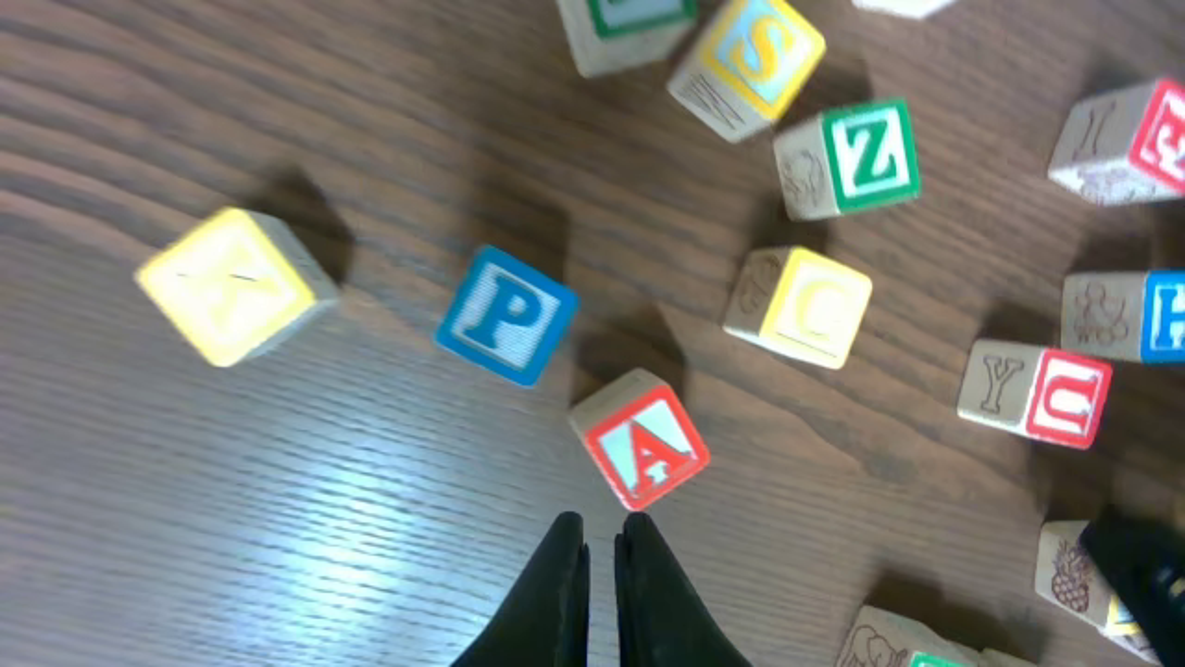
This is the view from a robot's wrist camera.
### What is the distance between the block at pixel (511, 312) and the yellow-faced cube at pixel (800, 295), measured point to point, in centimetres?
8.6 cm

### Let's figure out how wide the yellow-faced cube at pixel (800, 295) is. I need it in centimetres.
4.0 cm

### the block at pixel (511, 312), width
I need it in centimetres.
3.1 cm

